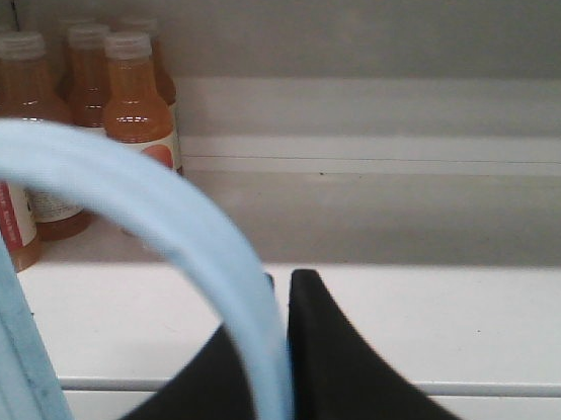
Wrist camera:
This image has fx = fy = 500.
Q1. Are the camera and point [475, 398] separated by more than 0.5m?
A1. Nope.

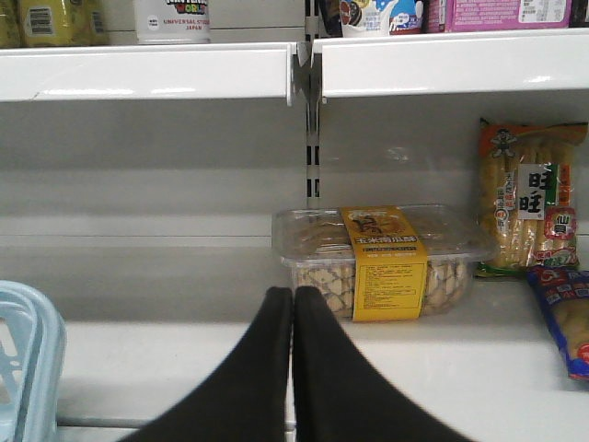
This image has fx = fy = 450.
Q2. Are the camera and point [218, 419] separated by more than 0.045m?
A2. Yep.

